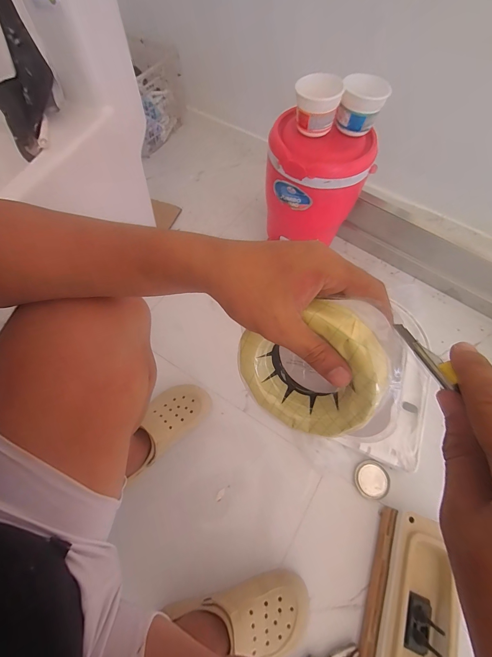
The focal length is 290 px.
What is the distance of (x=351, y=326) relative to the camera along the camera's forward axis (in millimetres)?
211

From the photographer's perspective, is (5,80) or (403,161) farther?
(403,161)

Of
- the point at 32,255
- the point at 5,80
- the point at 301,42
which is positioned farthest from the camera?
the point at 301,42

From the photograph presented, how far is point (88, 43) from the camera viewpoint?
491 mm

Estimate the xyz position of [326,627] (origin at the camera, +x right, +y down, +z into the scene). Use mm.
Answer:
(146, 540, 526)

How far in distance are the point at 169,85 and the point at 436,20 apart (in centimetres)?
81.3

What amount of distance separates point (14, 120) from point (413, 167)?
3.619ft

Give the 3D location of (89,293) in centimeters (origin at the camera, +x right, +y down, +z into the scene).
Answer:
(-13.8, -3.1, 25.6)

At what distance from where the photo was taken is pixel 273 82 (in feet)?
5.623

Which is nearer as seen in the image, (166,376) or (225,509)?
(166,376)

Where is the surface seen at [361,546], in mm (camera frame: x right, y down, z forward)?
(236, 446, 597)

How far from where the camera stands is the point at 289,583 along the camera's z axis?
0.521 m

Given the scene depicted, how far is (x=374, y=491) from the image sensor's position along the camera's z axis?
63.4 cm

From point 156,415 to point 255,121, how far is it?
2.070 m

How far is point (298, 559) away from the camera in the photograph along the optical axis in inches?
22.82

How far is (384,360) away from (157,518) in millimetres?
1079

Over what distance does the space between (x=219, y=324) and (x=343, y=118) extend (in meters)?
0.549

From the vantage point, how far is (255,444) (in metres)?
1.003

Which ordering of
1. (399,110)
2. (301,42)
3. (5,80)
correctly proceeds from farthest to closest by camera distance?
(301,42) → (399,110) → (5,80)

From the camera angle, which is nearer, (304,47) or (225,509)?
(225,509)

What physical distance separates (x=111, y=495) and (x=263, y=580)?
0.364 metres

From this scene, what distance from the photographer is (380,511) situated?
0.622m

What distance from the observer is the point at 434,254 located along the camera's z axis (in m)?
0.820
